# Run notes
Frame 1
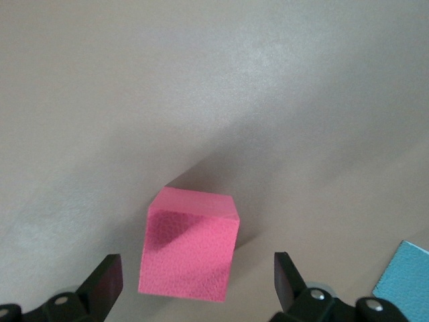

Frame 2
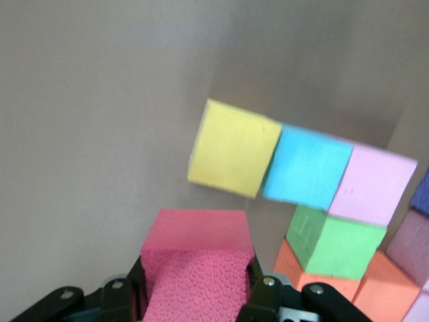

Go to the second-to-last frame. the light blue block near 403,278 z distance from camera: 223 millimeters
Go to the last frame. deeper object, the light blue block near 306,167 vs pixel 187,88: Pixel 187,88
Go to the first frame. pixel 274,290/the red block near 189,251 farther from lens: Pixel 274,290
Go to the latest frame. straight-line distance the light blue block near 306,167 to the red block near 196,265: 124 millimeters
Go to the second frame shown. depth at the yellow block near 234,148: 201 millimeters
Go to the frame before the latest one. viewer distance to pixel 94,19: 202 millimeters
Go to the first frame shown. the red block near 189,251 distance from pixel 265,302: 121 millimeters
